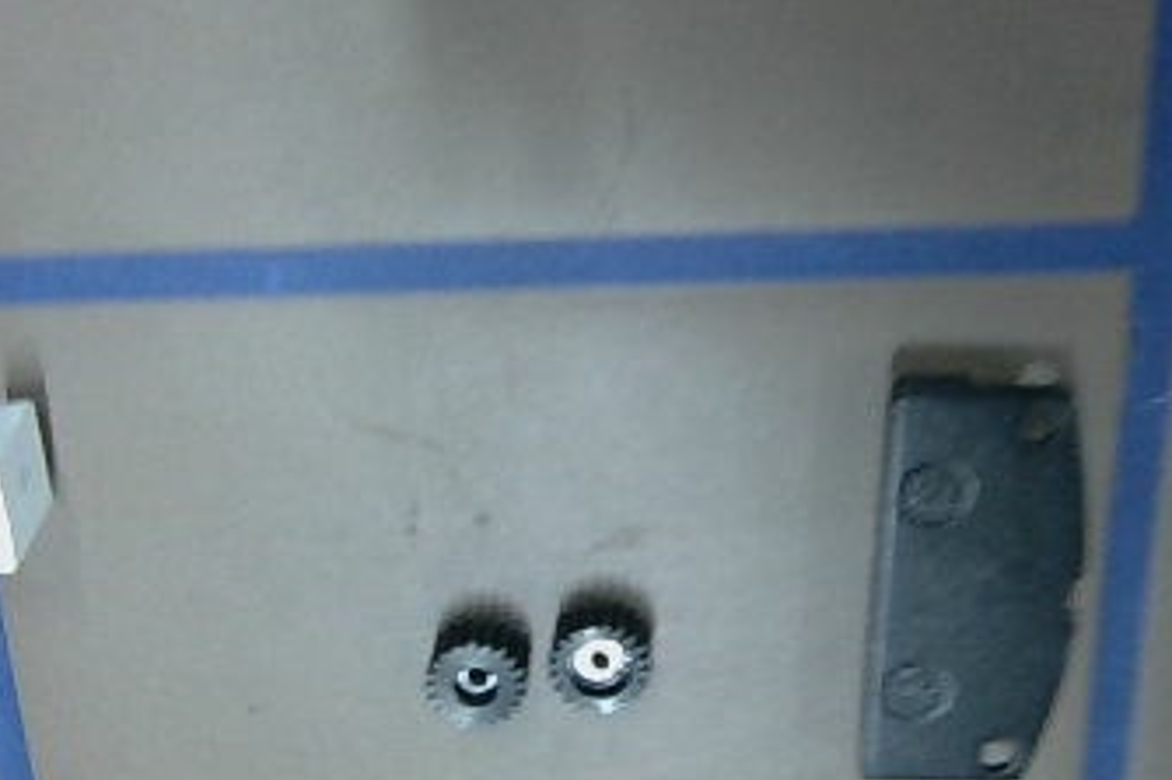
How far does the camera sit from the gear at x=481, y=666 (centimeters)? 33.5 centimeters
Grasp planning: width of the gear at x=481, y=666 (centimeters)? 2.0 centimeters
